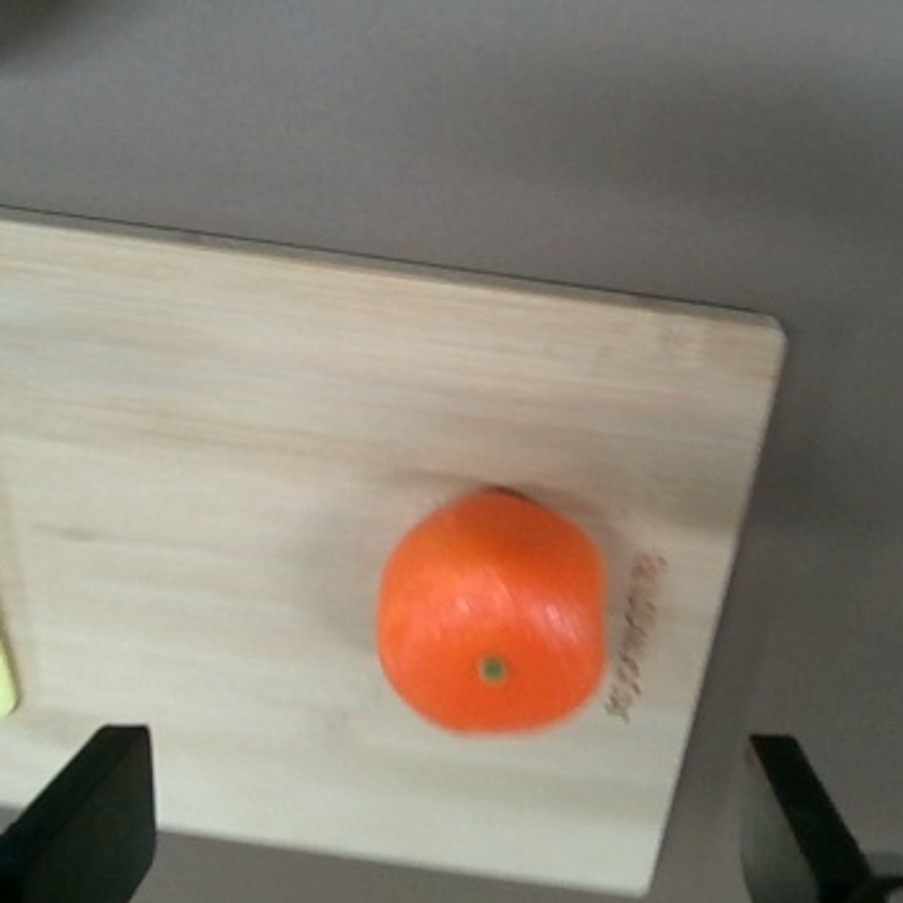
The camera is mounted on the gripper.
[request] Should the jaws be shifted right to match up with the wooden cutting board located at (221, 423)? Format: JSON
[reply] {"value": false}
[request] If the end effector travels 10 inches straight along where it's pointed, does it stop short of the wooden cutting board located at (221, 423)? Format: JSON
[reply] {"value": false}
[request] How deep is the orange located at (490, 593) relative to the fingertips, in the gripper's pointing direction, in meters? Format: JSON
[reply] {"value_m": 0.120}
